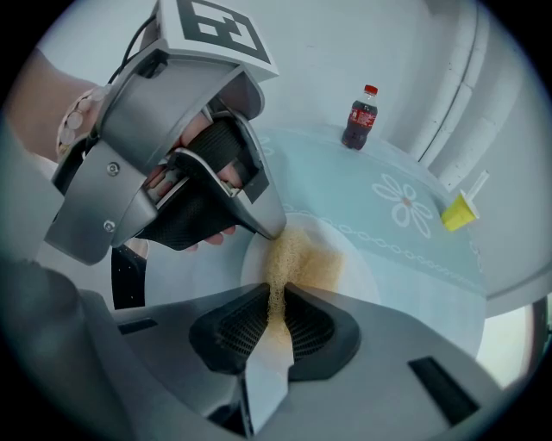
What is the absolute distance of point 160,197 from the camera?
9.6 centimetres

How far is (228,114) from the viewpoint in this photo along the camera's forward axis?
68 millimetres

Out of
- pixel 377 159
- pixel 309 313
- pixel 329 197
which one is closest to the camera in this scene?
pixel 309 313

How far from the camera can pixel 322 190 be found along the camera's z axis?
0.194 metres

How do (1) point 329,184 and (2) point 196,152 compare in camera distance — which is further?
(1) point 329,184

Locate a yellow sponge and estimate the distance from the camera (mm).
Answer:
(297,254), 110 mm

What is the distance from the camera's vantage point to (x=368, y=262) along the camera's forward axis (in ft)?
0.436

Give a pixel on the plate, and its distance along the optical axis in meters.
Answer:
[358,263], 0.118 meters

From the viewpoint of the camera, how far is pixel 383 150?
0.310 m

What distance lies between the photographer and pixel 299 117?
0.485 m

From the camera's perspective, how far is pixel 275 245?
121 millimetres

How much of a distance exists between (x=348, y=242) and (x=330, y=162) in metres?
0.184

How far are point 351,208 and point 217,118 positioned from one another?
0.192 metres

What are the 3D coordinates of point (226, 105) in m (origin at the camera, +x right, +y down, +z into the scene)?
(-0.032, -0.074, 0.065)

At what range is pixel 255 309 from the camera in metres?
0.065

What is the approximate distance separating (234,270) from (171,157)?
0.113m

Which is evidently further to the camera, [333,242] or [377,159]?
[377,159]

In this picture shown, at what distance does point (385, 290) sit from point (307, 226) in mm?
120

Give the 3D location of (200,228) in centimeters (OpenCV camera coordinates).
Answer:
(-7.1, 0.8, 11.1)
